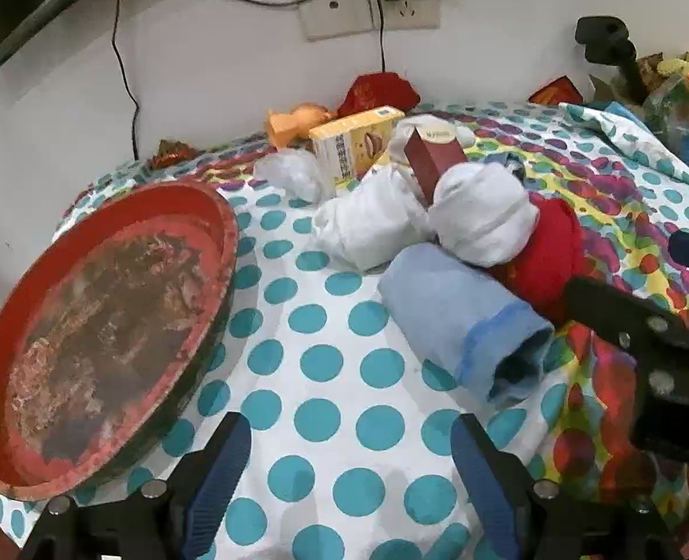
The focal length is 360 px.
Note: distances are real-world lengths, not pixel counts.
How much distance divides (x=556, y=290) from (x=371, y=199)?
118 mm

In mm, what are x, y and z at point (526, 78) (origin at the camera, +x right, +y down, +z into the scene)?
(251, -292, 395)

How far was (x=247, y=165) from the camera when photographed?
389mm

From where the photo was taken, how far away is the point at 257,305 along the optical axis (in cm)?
23.4

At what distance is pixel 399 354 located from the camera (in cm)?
19.0

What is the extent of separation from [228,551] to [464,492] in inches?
4.62

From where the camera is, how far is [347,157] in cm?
30.6

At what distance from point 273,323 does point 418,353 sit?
0.094 metres

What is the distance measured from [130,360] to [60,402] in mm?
82

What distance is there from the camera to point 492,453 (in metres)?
0.082

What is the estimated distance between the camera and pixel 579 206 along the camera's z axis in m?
0.254

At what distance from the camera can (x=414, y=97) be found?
1.304ft

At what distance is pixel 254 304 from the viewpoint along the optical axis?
0.773 feet

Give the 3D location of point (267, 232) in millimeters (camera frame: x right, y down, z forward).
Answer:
(-63, -40, 288)

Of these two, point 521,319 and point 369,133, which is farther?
point 369,133

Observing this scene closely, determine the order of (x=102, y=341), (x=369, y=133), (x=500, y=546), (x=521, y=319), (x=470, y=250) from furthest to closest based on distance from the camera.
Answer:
(x=369, y=133)
(x=102, y=341)
(x=470, y=250)
(x=521, y=319)
(x=500, y=546)

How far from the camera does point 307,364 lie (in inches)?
7.72

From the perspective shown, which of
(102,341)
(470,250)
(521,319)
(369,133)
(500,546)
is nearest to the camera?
(500,546)

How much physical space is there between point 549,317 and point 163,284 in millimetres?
281

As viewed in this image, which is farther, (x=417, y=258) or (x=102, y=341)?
(x=102, y=341)

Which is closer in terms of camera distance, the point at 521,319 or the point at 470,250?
the point at 521,319

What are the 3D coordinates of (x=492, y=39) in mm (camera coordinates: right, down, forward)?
(189, -323, 360)

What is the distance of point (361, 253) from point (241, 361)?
0.325ft
